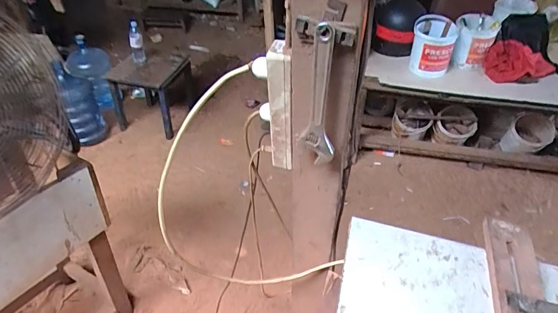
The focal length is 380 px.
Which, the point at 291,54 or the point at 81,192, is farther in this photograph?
the point at 81,192

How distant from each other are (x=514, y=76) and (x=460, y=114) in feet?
0.873

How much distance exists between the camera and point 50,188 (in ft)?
3.035

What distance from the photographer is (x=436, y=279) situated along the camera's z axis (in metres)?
0.624

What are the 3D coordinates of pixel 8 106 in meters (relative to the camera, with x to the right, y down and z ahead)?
(-0.558, -0.103, 0.796)

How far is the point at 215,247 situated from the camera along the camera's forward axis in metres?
1.657

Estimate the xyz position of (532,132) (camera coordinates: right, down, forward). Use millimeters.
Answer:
(1098, -105, 1619)

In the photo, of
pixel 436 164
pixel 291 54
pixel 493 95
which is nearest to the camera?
pixel 291 54

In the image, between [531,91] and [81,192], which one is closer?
[81,192]

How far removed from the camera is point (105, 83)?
210.7 cm

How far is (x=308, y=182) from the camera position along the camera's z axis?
0.728 m

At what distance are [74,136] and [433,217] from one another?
1.488 m

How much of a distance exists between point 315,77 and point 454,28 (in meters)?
1.069

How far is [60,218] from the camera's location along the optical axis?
99.0cm

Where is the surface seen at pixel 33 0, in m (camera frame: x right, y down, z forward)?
(-1.284, -0.819, 2.030)

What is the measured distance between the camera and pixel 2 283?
0.901 m

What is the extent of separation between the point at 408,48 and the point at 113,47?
1738mm

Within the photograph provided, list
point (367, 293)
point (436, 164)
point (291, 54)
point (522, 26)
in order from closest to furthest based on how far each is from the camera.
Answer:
point (291, 54) < point (367, 293) < point (522, 26) < point (436, 164)

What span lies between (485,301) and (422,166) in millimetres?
1272

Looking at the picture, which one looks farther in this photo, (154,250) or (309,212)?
(154,250)

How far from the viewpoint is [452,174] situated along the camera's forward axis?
1.718 meters

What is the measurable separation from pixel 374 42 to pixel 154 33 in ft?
5.532

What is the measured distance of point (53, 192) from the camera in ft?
3.086
